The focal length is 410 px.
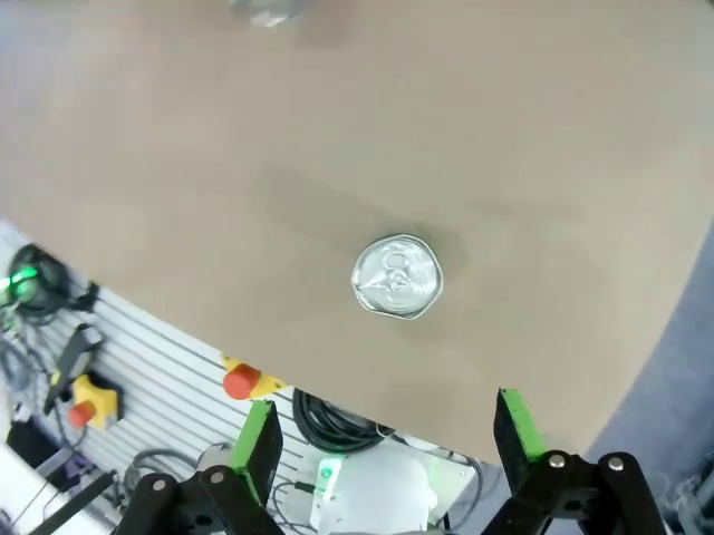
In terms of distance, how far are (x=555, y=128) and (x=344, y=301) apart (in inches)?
9.54

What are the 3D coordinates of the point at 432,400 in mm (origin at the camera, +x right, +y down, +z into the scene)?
(68, 121, 377)

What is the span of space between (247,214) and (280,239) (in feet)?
0.130

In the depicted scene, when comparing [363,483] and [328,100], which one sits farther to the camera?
[363,483]

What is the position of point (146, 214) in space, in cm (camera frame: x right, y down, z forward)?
(-22.4, -6.4, 37.6)

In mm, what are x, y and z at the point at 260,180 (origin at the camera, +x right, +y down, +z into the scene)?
(-92, -87, 351)

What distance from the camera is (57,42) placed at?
0.350 metres

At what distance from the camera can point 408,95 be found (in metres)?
0.316

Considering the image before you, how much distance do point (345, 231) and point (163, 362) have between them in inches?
15.51

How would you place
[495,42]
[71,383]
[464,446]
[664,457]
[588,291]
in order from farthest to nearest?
[664,457]
[71,383]
[464,446]
[588,291]
[495,42]

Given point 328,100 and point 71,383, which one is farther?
point 71,383

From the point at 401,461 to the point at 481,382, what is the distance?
198mm

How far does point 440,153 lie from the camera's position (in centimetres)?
32.4

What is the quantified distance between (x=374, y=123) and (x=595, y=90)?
200mm

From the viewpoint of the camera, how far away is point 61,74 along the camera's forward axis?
0.357 meters

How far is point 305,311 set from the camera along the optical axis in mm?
373

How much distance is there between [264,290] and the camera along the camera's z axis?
14.74 inches

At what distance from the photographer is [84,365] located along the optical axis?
55.4cm

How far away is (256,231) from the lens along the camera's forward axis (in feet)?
1.188

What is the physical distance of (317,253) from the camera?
1.176 ft

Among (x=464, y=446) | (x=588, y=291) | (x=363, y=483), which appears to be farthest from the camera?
(x=363, y=483)

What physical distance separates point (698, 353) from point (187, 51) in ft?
5.864
